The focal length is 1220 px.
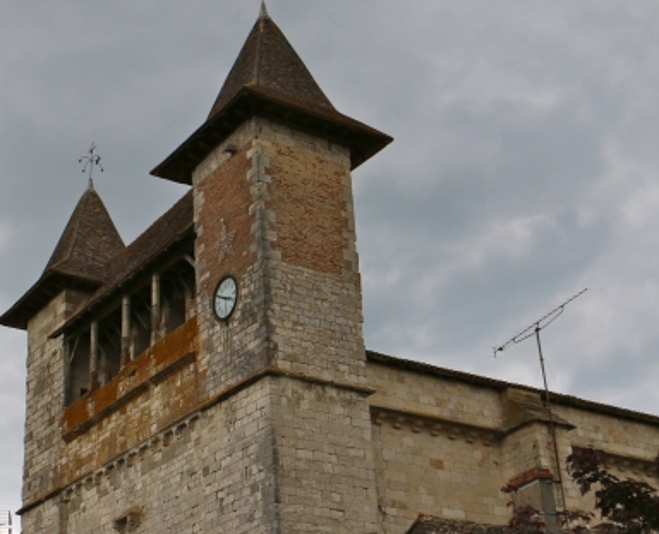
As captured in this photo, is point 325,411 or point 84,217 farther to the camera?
point 84,217

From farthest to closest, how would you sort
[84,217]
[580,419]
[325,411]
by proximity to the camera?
1. [84,217]
2. [580,419]
3. [325,411]

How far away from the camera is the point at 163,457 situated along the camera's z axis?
24332 mm

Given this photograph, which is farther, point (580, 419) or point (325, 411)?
point (580, 419)

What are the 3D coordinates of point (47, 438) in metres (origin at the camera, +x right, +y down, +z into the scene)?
(-6.73, 4.08, 29.50)

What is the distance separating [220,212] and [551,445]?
823cm

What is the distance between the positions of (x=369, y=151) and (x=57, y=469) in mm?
10501

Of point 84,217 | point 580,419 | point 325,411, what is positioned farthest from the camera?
point 84,217

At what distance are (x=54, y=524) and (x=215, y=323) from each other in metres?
7.57

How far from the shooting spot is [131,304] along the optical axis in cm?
2757

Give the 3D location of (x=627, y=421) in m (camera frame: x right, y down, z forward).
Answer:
(6.78, 3.51, 27.75)

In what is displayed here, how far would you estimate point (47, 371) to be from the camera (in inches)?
1202

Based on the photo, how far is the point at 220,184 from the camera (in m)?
24.6

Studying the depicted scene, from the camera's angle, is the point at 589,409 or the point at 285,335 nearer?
the point at 285,335

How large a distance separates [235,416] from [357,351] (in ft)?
8.71

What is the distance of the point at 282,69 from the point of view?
26100 mm

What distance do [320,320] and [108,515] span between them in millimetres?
6852

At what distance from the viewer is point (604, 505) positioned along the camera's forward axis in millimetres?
12189

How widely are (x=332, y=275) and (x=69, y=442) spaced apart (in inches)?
343

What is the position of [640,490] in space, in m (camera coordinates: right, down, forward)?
(3.09, 2.21, 12.12)

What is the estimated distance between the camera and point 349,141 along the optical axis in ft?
82.9

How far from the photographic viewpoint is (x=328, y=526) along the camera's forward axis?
69.1ft

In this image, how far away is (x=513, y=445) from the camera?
25.1 m
